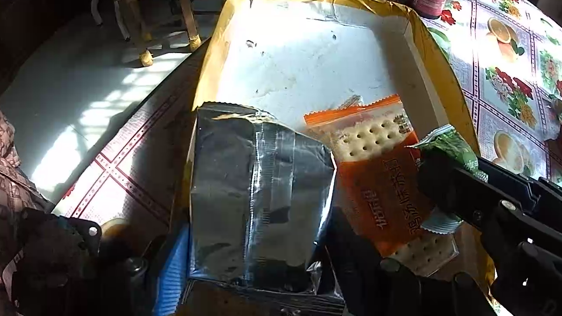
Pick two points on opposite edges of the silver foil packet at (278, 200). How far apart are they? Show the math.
Physical size ~ 5.7 cm
Edges: (190, 192), (330, 206)
Apparent size = sqrt((330 - 190)**2 + (206 - 192)**2) = 141 px
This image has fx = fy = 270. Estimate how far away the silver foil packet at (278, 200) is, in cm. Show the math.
Depth = focal length * physical size / apparent size = 270 * 5.7 / 141 = 10.9 cm
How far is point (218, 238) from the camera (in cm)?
9.7
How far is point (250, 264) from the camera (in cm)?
9.3
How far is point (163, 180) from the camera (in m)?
0.176
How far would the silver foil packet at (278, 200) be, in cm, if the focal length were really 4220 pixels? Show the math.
Depth = focal length * physical size / apparent size = 4220 * 5.7 / 141 = 170.6 cm
